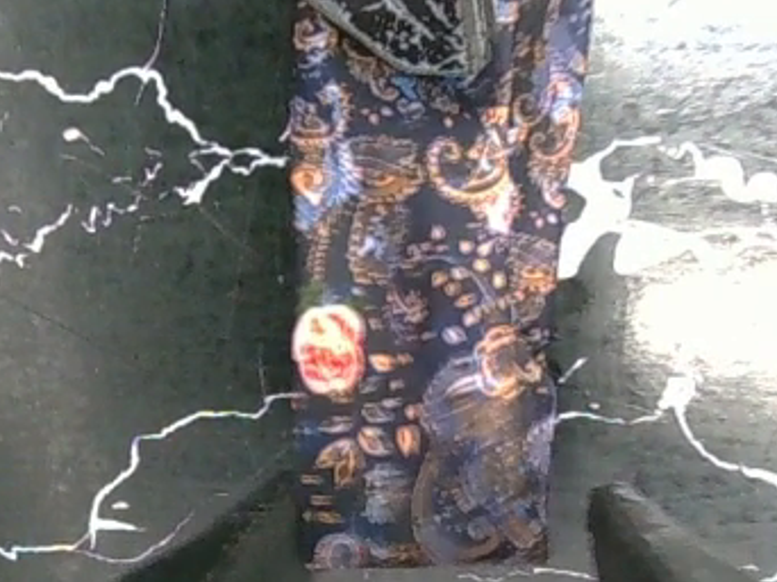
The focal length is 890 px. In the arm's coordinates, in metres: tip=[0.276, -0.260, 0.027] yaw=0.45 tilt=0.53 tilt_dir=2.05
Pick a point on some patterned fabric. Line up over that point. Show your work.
Patterned fabric: pixel (425, 178)
Going straight down, the gripper lands at: (459, 500)
Error right in the picture: about -0.006 m
Error up in the picture: about 0.053 m
Picture right, in the arm's axes = (cos(yaw), sin(yaw)) = (cos(0.45), sin(0.45)) = (0.900, 0.435)
Picture up, in the arm's axes = (-sin(yaw), cos(yaw)) = (-0.435, 0.900)
Move = error right * picture right + error up * picture up = -0.006 * (0.900, 0.435) + 0.053 * (-0.435, 0.900) = (-0.028, 0.045) m
Goal = tip + move = (0.276, -0.260) + (-0.028, 0.045) = (0.248, -0.215) m
Length of the move = sqrt((-0.028)^2 + 0.045^2) = 0.053 m
Lined up already (within 0.02 m)? 0.053 >= 0.02, so no
